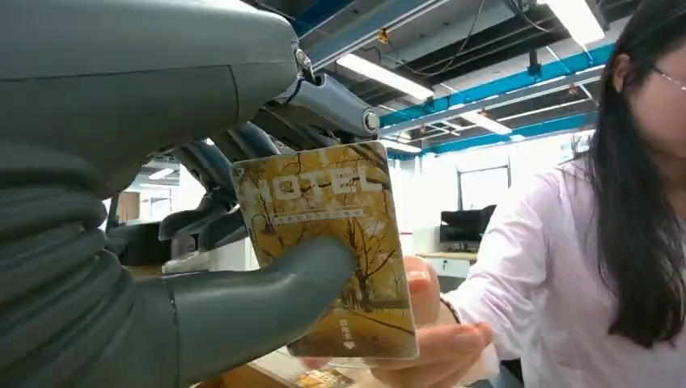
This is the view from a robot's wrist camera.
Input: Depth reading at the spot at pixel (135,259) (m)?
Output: 1.015
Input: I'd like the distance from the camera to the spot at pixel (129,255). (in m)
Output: 1.010
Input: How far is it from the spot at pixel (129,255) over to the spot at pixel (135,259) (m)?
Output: 0.021
